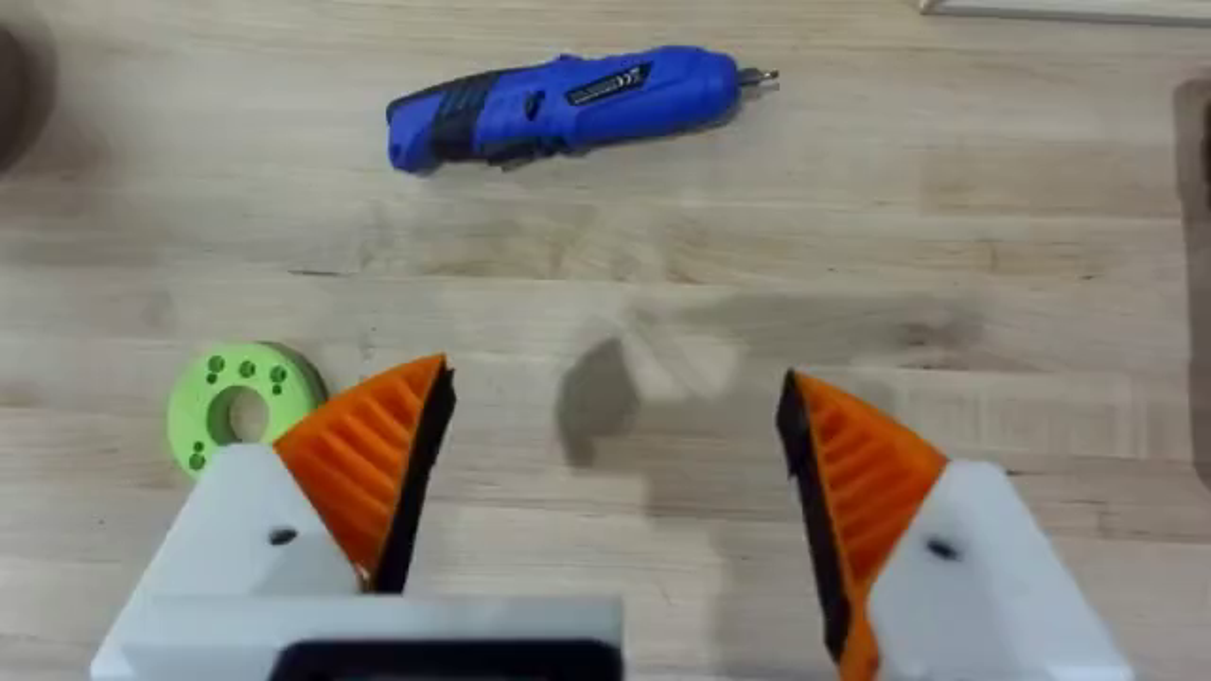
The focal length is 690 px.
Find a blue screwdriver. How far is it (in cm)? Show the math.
Position in the image: (559, 104)
Edges: (388, 138), (753, 70)
Size in pixels = sqrt((753 - 388)^2 + (138 - 70)^2) = 371 px
True size: about 22.0 cm
Distance = focal length * true size / size in pixels = 690 * 22.0 / 371 = 40.9 cm
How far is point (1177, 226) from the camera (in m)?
0.402
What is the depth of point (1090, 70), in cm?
41.1
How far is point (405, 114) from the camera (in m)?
0.398
